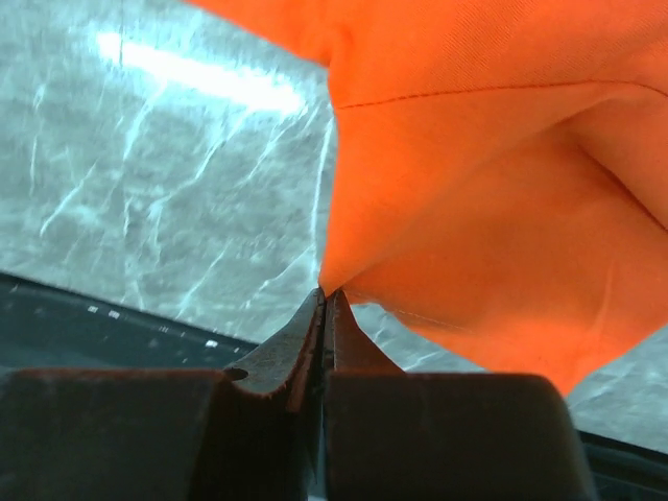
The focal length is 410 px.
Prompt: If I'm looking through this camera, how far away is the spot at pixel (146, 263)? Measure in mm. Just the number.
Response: 194

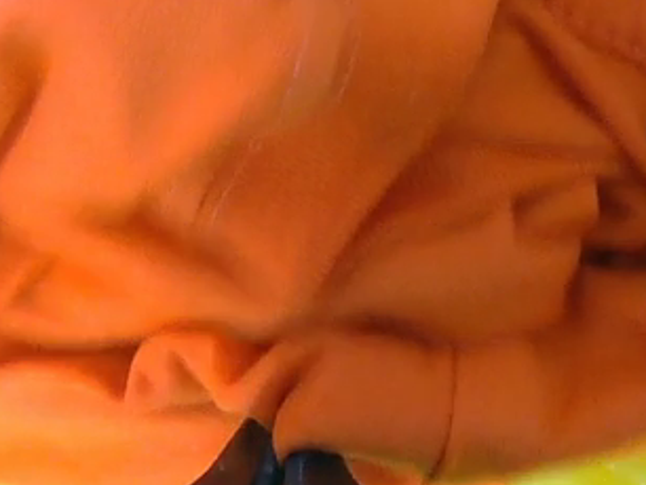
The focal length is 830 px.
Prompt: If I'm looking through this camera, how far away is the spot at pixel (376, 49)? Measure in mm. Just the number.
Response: 124

